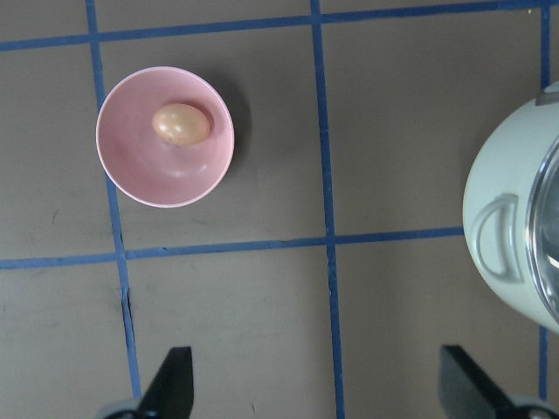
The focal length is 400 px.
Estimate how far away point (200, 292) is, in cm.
46.5
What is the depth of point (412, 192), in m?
0.448
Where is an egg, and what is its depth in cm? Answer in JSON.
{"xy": [181, 124], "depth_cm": 40.7}
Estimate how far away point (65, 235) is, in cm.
46.0
